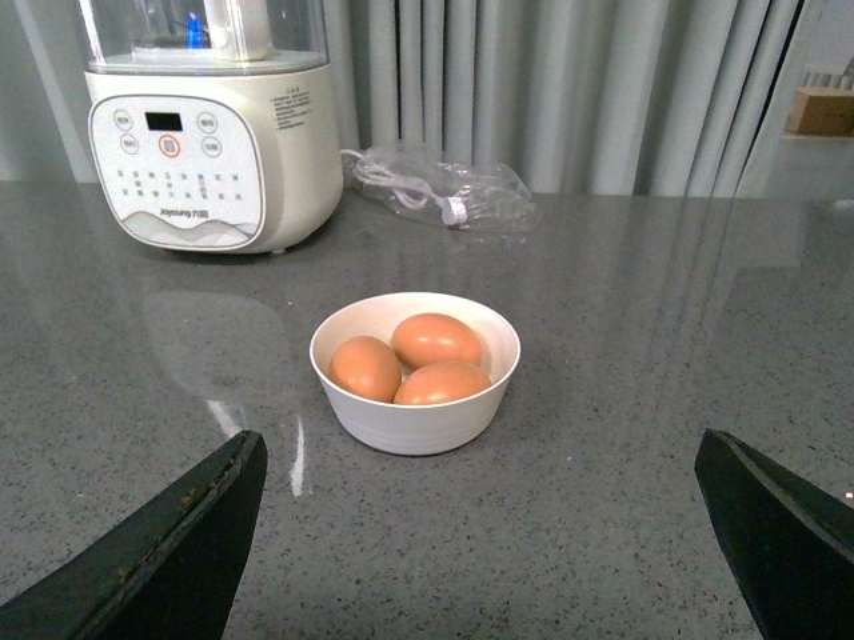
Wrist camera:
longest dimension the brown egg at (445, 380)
5 centimetres
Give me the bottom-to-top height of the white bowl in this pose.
5 centimetres
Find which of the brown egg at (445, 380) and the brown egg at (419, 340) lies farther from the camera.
the brown egg at (419, 340)
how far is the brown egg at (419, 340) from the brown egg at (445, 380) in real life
5 centimetres
